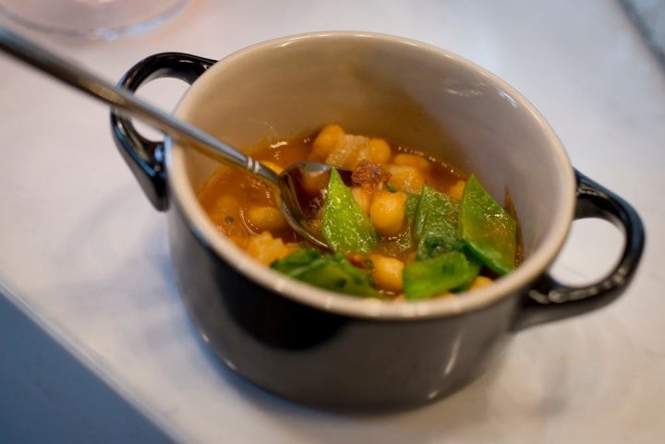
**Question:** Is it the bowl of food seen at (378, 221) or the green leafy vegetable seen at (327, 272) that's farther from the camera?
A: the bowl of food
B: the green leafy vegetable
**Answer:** A: the bowl of food

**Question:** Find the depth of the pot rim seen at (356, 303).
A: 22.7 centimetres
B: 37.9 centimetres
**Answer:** A: 22.7 centimetres

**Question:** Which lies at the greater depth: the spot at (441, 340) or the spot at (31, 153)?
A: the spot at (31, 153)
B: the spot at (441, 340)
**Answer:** A: the spot at (31, 153)

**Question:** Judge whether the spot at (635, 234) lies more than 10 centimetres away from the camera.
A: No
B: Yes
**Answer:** B: Yes

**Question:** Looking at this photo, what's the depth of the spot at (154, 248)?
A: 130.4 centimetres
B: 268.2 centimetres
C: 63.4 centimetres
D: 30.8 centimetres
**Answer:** D: 30.8 centimetres

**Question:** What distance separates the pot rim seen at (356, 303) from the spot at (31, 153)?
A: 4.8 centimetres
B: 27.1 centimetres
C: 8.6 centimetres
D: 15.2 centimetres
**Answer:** D: 15.2 centimetres

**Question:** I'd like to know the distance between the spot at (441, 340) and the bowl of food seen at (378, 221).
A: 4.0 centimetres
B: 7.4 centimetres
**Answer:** B: 7.4 centimetres

